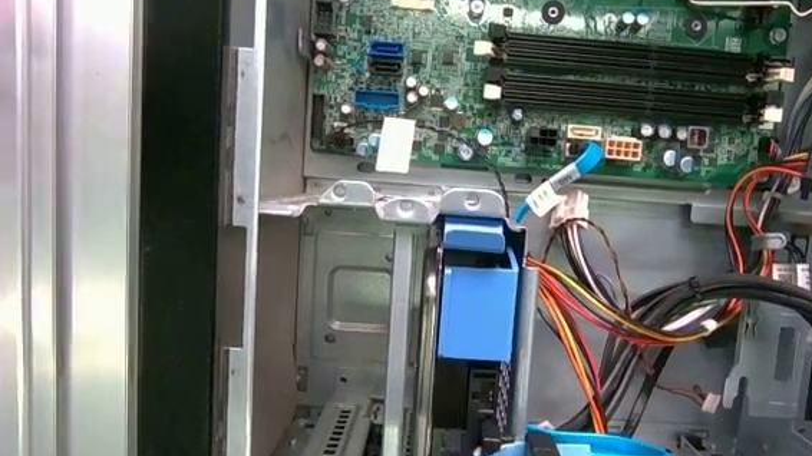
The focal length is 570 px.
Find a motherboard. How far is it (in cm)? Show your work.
Position in the image: (518, 20)
Edge pixels: (314, 12), (786, 40)
Apparent size = √((786 − 314)² + (40 − 12)²) = 473 px
True size ≈ 24.3 cm
Depth = focal length × true size ÷ apparent size = 570 × 24.3 ÷ 473 = 29.3 cm
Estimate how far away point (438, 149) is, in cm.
29.3
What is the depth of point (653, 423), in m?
0.33
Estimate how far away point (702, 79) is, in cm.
29.0
